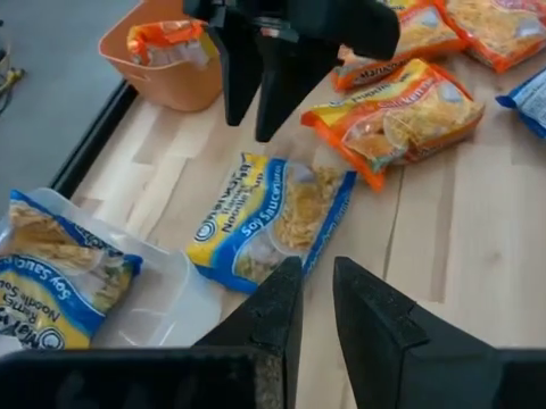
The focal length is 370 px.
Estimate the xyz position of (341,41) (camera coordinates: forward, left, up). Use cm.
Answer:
(19.2, -3.6, 8.5)

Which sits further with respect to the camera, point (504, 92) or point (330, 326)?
point (504, 92)

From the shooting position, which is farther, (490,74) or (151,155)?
(151,155)

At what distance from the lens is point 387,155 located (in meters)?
0.30

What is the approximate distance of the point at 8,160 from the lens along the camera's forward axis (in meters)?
1.98

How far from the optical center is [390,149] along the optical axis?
0.30m

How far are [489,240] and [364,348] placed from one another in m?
0.25

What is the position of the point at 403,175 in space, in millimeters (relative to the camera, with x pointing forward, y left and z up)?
(330, -118, 26)

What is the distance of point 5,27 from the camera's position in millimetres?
2929

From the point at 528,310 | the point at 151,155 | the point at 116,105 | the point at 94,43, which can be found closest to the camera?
the point at 528,310

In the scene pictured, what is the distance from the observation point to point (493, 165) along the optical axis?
1.025 feet

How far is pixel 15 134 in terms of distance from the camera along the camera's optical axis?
2.10m

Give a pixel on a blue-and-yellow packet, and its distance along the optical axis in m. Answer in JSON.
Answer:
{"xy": [274, 216], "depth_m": 0.307}

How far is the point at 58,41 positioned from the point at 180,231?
2.88 meters

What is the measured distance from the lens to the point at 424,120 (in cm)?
31.0

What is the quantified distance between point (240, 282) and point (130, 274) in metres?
0.11

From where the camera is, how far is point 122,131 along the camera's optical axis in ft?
1.54

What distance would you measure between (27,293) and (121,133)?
235mm
